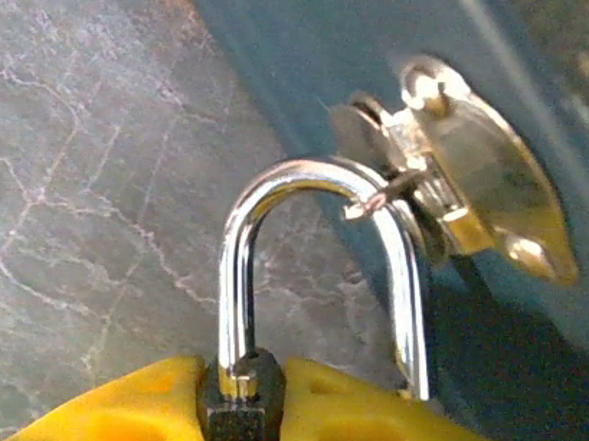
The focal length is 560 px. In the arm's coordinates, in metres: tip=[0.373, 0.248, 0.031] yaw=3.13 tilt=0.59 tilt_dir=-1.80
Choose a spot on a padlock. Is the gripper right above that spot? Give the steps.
Padlock: at (244, 410)
Going straight down, the gripper lands at: (250, 387)
Offset right in the image ≈ -0.005 m
Offset up in the image ≈ 0.004 m
Image right, in the arm's axes = (cos(yaw), sin(yaw)) = (cos(3.13), sin(3.13)) = (-1.000, 0.012)
Image up, in the arm's axes = (-sin(yaw), cos(yaw)) = (-0.012, -1.000)
Move = offset right × image right + offset up × image up = -0.005 × (-1.000, 0.012) + 0.004 × (-0.012, -1.000) = (0.005, -0.004) m
Goal = tip + move = (0.373, 0.248) + (0.005, -0.004) = (0.378, 0.244) m
Length of the move = √(0.005² + (-0.004)²) = 0.006 m
Lined up (within 0.02 m)? 0.006 < 0.02, so yes
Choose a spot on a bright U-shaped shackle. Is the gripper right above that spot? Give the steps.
Bright U-shaped shackle: at (320, 252)
Going straight down, the gripper lands at: (250, 387)
Offset right in the image ≈ 0.016 m
Offset up in the image ≈ 0.022 m
Image right, in the arm's axes = (cos(yaw), sin(yaw)) = (cos(3.13), sin(3.13)) = (-1.000, 0.012)
Image up, in the arm's axes = (-sin(yaw), cos(yaw)) = (-0.012, -1.000)
Move = offset right × image right + offset up × image up = 0.016 × (-1.000, 0.012) + 0.022 × (-0.012, -1.000) = (-0.016, -0.022) m
Goal = tip + move = (0.373, 0.248) + (-0.016, -0.022) = (0.357, 0.226) m
Length of the move = √((-0.016)² + (-0.022)²) = 0.027 m
Lined up (within 0.02 m)? 0.027 ≥ 0.02, so no
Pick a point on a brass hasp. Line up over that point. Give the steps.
Brass hasp: at (473, 180)
Going straight down, the gripper lands at: (250, 387)
Offset right in the image ≈ 0.015 m
Offset up in the image ≈ 0.030 m
Image right, in the arm's axes = (cos(yaw), sin(yaw)) = (cos(3.13), sin(3.13)) = (-1.000, 0.012)
Image up, in the arm's axes = (-sin(yaw), cos(yaw)) = (-0.012, -1.000)
Move = offset right × image right + offset up × image up = 0.015 × (-1.000, 0.012) + 0.030 × (-0.012, -1.000) = (-0.015, -0.030) m
Goal = tip + move = (0.373, 0.248) + (-0.015, -0.030) = (0.358, 0.218) m
Length of the move = √((-0.015)² + (-0.030)²) = 0.034 m
Already lined up (within 0.02 m)? 0.034 ≥ 0.02, so no
